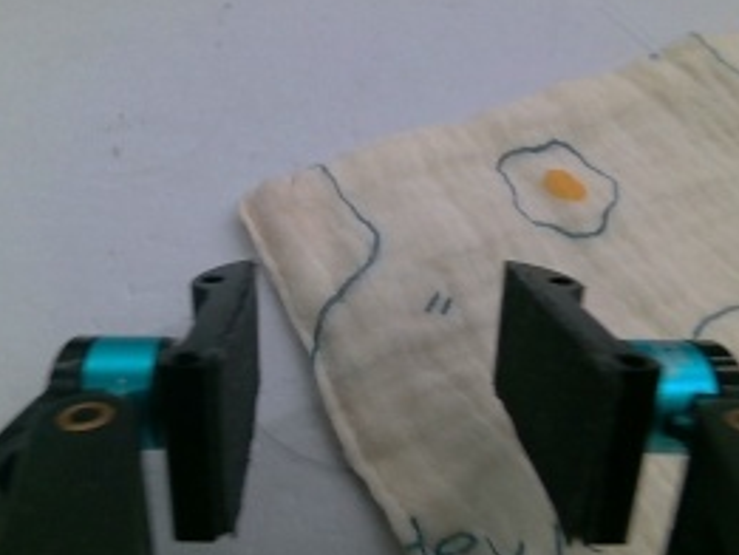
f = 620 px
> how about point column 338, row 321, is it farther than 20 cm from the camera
no
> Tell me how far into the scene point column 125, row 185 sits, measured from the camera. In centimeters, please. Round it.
14 cm
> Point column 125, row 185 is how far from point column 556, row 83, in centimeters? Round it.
12 cm
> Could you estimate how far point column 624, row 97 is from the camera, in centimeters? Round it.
17 cm
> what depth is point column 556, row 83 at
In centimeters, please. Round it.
18 cm
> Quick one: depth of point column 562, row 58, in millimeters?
181 mm
